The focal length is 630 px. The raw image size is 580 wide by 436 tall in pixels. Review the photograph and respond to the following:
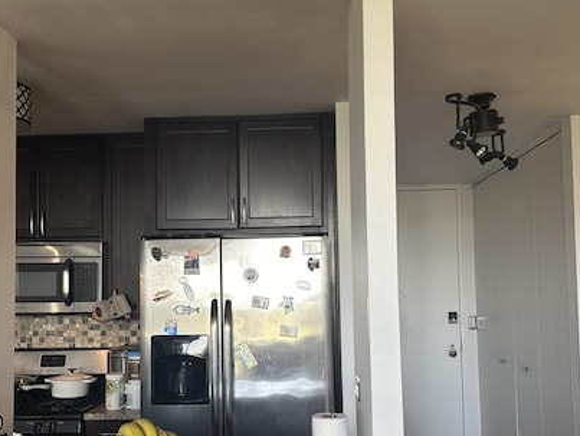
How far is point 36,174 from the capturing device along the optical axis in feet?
11.6

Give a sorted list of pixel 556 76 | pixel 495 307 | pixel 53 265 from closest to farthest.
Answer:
pixel 556 76 → pixel 53 265 → pixel 495 307

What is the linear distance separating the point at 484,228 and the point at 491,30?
3.03 meters

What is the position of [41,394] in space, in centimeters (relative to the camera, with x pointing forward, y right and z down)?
(342, -140, 99)

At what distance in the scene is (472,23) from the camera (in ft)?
7.25

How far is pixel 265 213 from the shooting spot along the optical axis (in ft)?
10.5

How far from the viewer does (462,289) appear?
212 inches

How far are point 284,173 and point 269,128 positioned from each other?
237 millimetres

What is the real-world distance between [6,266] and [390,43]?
4.71ft

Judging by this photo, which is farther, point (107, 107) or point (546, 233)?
point (546, 233)

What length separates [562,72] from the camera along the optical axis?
2741 millimetres

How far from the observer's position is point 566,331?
3.49m

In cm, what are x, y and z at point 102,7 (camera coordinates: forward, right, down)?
(199, -59, -65)

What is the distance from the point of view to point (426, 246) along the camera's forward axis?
5.45 metres

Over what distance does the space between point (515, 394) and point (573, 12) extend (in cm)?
298

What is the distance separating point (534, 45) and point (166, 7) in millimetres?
1358

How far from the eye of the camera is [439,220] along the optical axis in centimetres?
546

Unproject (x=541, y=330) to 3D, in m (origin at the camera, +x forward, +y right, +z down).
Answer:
(3.88, 1.53, 0.69)

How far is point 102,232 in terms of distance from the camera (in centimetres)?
354

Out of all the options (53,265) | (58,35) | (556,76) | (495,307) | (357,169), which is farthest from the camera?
(495,307)

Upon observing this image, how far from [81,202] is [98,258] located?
1.11 feet

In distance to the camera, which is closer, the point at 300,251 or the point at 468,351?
the point at 300,251
